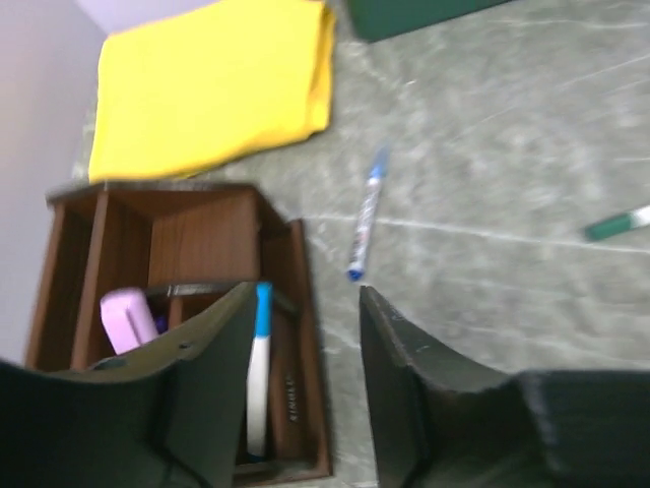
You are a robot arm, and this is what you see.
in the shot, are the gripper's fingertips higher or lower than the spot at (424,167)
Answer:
In the shot, the gripper's fingertips appear lower than the spot at (424,167).
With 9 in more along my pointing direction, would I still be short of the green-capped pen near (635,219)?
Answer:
No.
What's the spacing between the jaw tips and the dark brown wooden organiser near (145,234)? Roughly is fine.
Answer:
The fingertips are 7 in from the dark brown wooden organiser near (145,234).
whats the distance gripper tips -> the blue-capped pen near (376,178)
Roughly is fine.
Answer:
approx 9 in
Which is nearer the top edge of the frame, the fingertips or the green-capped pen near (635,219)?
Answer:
The green-capped pen near (635,219) is nearer the top of the frame than the fingertips.
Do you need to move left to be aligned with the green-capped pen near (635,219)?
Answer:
No.
